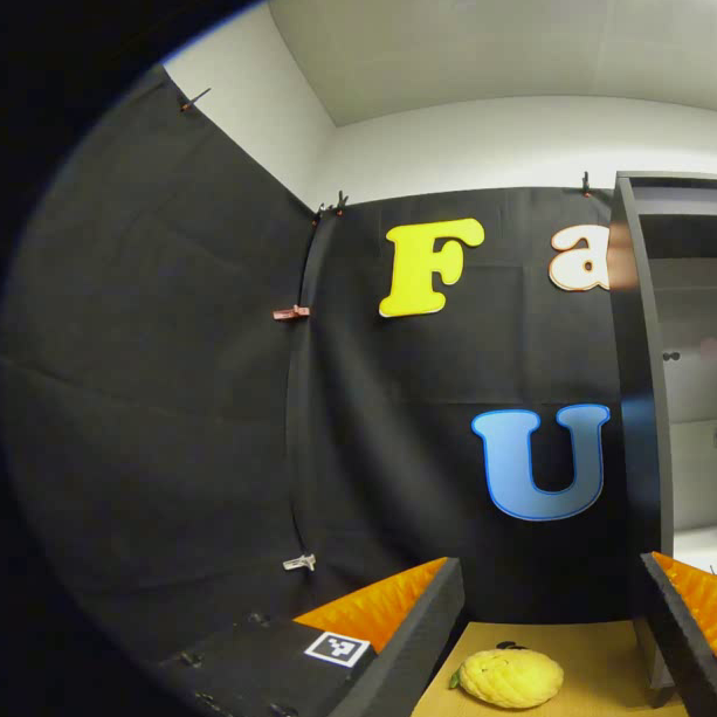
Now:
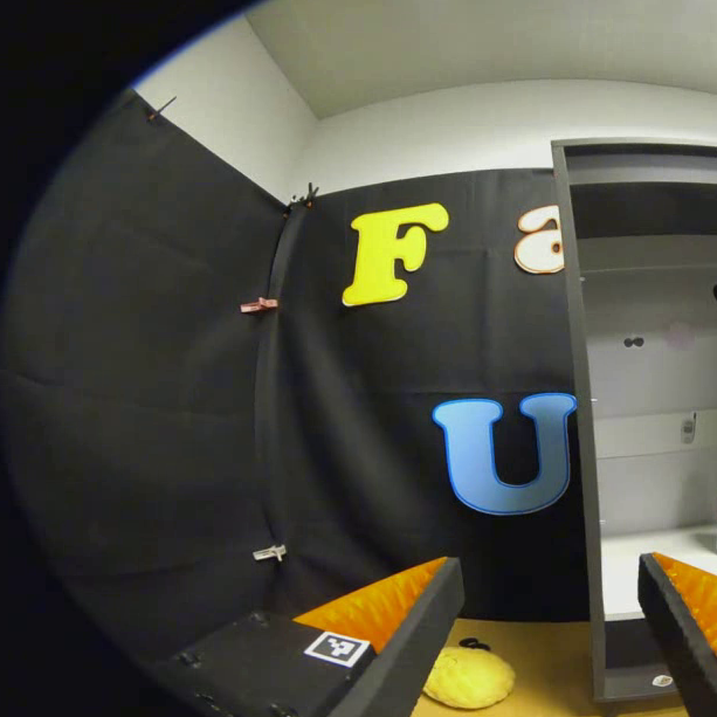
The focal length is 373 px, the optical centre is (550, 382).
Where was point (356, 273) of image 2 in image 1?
[393, 284]
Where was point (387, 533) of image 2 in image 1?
[423, 542]
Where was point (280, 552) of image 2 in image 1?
[310, 562]
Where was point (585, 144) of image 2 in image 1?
[644, 176]
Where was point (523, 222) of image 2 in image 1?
[556, 241]
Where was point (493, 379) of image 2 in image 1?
[530, 390]
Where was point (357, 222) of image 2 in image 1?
[392, 234]
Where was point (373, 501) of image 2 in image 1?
[410, 509]
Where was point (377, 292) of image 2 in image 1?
[415, 304]
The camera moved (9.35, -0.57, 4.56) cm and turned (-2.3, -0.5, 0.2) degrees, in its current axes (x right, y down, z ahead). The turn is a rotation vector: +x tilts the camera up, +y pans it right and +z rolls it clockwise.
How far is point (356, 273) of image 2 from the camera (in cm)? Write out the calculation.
Same point in image 1: (393, 284)
Lens distortion: too large to triangulate
Depth by eye ≈ 85.5 cm
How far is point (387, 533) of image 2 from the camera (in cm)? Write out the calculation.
Same point in image 1: (423, 542)
Lens distortion: too large to triangulate
Depth by eye ≈ 77.2 cm
